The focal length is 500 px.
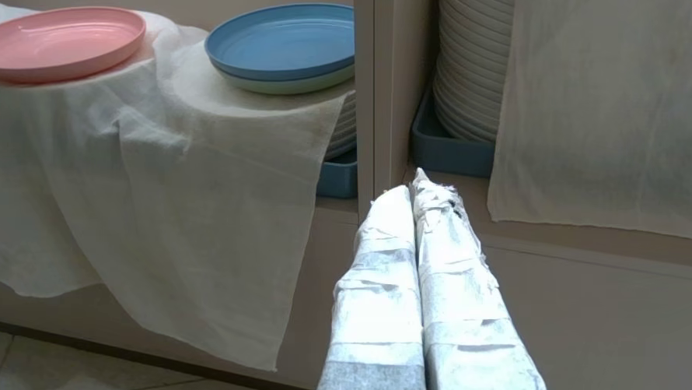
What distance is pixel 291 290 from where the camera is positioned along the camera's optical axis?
1.784 feet

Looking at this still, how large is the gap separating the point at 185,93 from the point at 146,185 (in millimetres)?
105

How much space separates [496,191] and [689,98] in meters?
0.18

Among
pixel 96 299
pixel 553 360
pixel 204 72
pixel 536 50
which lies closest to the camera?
pixel 536 50

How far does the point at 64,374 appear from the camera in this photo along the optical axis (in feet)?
2.68

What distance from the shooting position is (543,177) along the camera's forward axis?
47.0cm

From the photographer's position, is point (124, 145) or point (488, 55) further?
point (124, 145)

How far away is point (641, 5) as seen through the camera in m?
0.38

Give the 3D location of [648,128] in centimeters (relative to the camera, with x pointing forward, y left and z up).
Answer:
(42.9, -26.8, 5.9)

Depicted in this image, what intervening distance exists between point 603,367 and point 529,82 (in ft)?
1.02

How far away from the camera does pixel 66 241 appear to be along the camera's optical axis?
59.2cm

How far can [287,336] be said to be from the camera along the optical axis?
0.65 m

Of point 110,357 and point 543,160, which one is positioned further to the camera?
point 110,357

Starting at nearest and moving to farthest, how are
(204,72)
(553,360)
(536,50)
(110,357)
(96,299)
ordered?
(536,50) → (553,360) → (204,72) → (96,299) → (110,357)

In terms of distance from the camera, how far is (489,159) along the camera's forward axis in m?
0.50

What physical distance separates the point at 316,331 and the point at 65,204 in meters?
0.32

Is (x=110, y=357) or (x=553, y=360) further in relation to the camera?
(x=110, y=357)

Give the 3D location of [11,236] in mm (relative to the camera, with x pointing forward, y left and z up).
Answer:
(577, 376, -48)

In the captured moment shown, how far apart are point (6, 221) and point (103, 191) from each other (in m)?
0.12

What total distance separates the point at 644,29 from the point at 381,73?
8.37 inches

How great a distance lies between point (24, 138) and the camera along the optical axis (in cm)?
55.5

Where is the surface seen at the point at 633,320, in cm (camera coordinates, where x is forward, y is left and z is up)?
(45.7, -27.8, -12.1)

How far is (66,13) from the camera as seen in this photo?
690 millimetres
